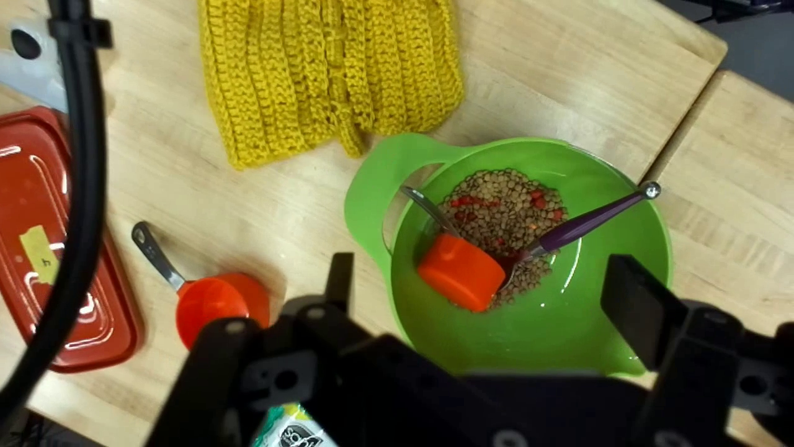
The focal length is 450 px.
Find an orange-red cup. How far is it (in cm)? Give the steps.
Pixel: (462, 272)
Edges: (428, 250), (495, 295)
Apparent size = √((495 - 428)² + (295 - 250)²) = 81 px
True size ≈ 5.9 cm
Depth = focal length · true size / apparent size = 450 · 5.9 / 81 = 32.8 cm
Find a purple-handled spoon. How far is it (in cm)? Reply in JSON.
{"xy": [577, 226], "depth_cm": 31.1}
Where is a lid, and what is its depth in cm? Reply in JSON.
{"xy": [28, 192], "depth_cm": 40.0}
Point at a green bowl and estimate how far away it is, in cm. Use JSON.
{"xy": [545, 334], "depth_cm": 37.4}
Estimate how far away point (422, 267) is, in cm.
34.7
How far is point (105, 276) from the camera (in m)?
0.415
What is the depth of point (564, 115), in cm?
36.7
